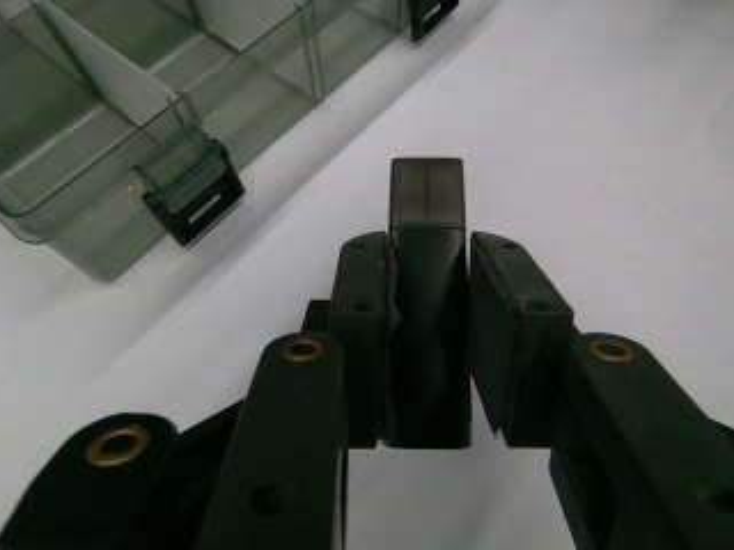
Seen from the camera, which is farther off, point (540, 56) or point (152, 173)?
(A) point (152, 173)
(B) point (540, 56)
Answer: (B) point (540, 56)
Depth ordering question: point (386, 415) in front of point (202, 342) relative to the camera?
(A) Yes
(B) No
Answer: (A) Yes
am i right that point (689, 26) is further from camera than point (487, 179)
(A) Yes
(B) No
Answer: (A) Yes
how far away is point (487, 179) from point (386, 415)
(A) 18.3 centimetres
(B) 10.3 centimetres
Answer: (B) 10.3 centimetres
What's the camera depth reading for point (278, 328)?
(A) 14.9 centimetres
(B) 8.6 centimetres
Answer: (A) 14.9 centimetres
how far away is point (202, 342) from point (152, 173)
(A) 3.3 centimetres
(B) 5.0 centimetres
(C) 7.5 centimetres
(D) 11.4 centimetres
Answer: (B) 5.0 centimetres
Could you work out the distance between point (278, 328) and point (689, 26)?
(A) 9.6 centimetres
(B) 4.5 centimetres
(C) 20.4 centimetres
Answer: (C) 20.4 centimetres
